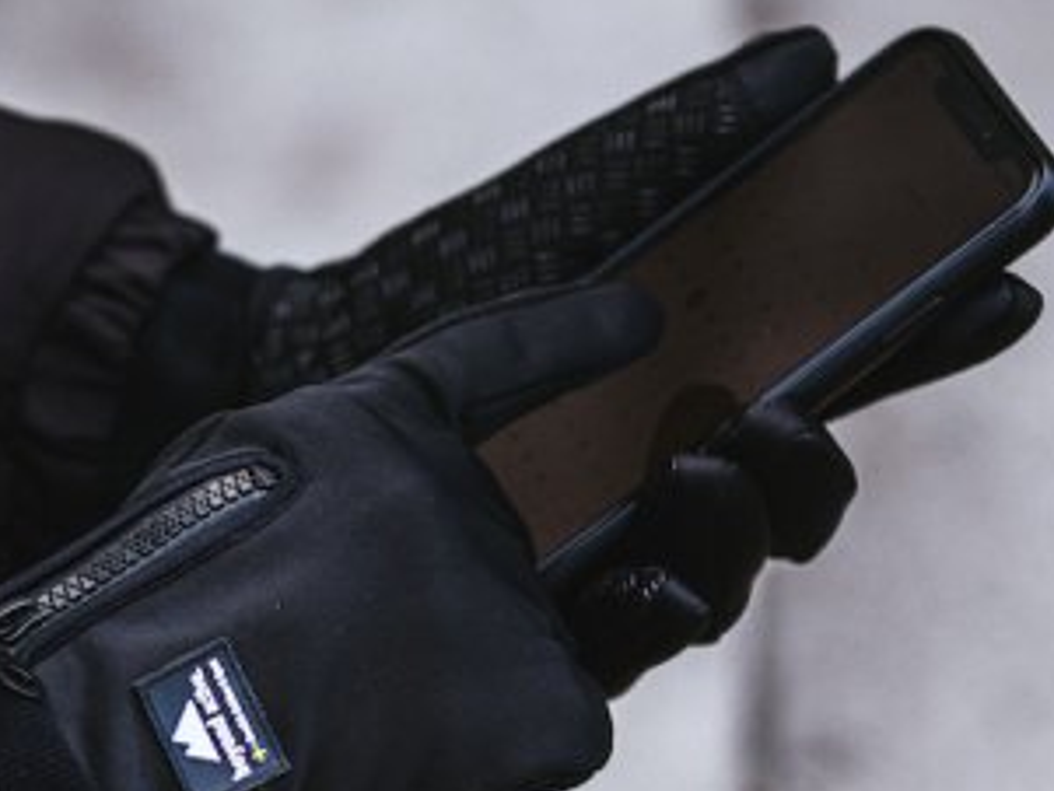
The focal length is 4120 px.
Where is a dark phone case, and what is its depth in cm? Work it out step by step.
Location: (891, 313)
Opposite edges: (548, 558), (1017, 110)
Span in pixels = √((1017 − 548)² + (558 − 110)²) = 649 px
Real span ≈ 13.6 cm
Depth = focal length × real span ÷ span in pixels = 4120 × 13.6 ÷ 649 = 86.3 cm
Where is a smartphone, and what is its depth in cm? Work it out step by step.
Location: (789, 281)
Opposite edges: (523, 512), (1006, 99)
Span in pixels = √((1006 − 523)² + (512 − 99)²) = 635 px
Real span ≈ 13.7 cm
Depth = focal length × real span ÷ span in pixels = 4120 × 13.7 ÷ 635 = 88.9 cm
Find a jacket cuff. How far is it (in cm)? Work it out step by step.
Location: (96, 372)
Opposite edges: (29, 551), (159, 197)
Span in pixels = √((159 − 29)² + (551 − 197)²) = 377 px
Real span ≈ 8.5 cm
Depth = focal length × real span ÷ span in pixels = 4120 × 8.5 ÷ 377 = 92.9 cm
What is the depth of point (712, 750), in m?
1.15
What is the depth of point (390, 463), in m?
0.84
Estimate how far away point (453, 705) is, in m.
0.82
